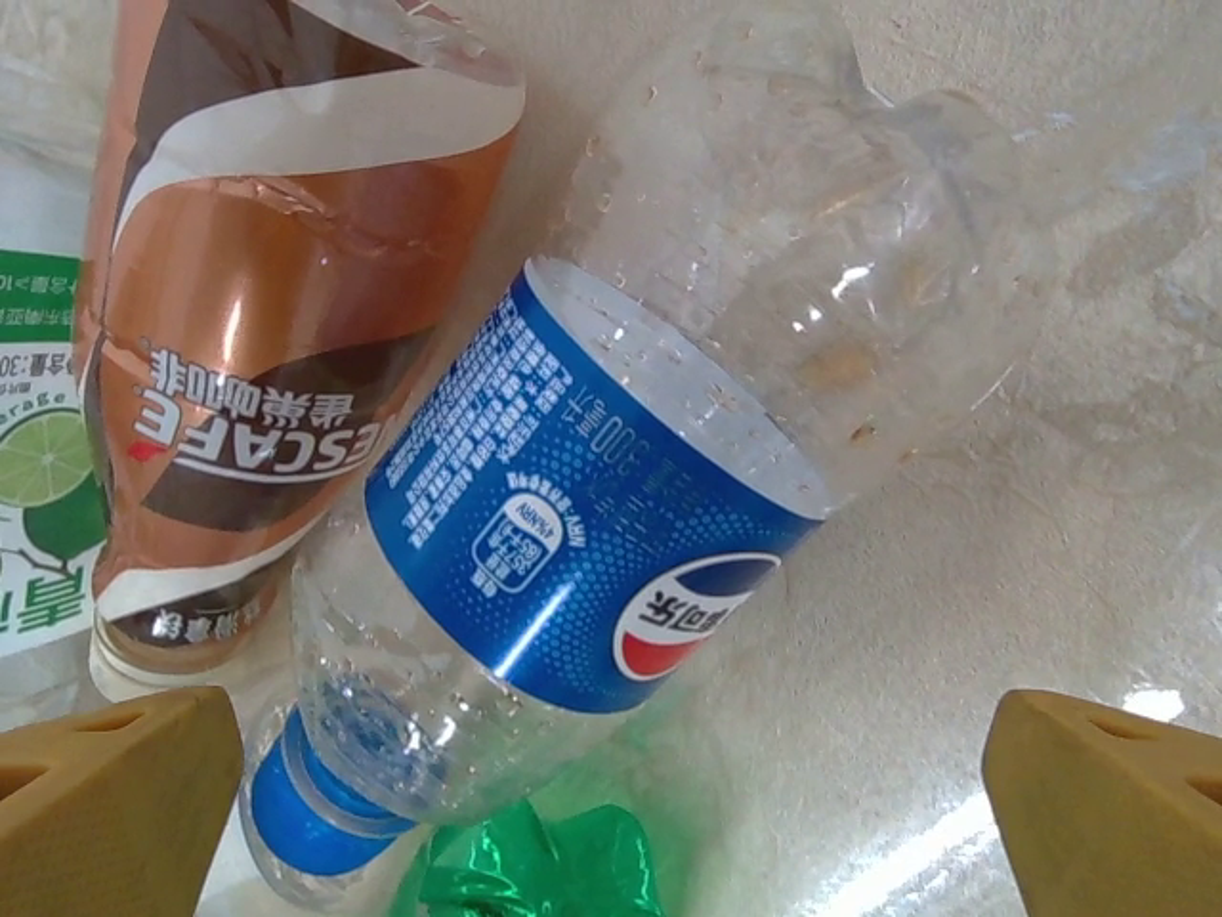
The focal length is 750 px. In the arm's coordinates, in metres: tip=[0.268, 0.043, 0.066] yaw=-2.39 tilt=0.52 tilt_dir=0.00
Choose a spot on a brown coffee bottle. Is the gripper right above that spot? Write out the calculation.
Brown coffee bottle: at (285, 325)
Where the gripper would land: (639, 694)
Offset right in the picture: about -0.053 m
Offset up in the picture: about 0.051 m
Picture right, in the arm's axes = (cos(yaw), sin(yaw)) = (cos(-2.39), sin(-2.39)) = (-0.731, -0.683)
Picture up, in the arm's axes = (-sin(yaw), cos(yaw)) = (0.683, -0.731)
Move = offset right * picture right + offset up * picture up = -0.053 * (-0.731, -0.683) + 0.051 * (0.683, -0.731) = (0.074, -0.001) m
Goal = tip + move = (0.268, 0.043) + (0.074, -0.001) = (0.342, 0.042) m
Distance to move = sqrt(0.074^2 + (-0.001)^2) = 0.074 m
Lined up (within 0.02 m)? 0.074 >= 0.02, so no
